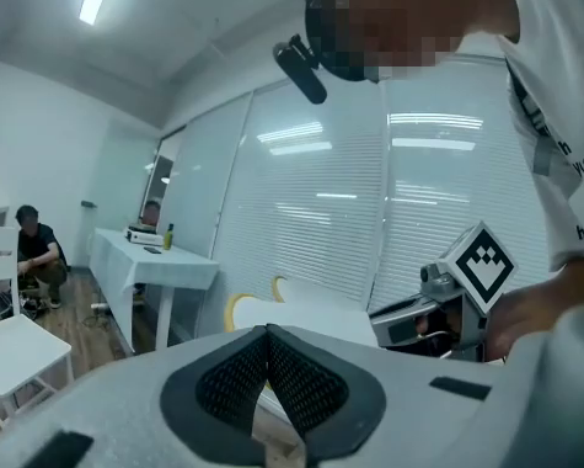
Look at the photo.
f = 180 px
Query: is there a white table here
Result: Yes.
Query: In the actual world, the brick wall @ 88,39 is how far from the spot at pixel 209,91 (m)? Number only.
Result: No brick wall visible.
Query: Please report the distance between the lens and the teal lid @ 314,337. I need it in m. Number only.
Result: No teal lid in view.
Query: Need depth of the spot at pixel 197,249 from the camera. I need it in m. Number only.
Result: 1.36
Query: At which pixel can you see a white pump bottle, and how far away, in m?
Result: No white pump bottle in this image.
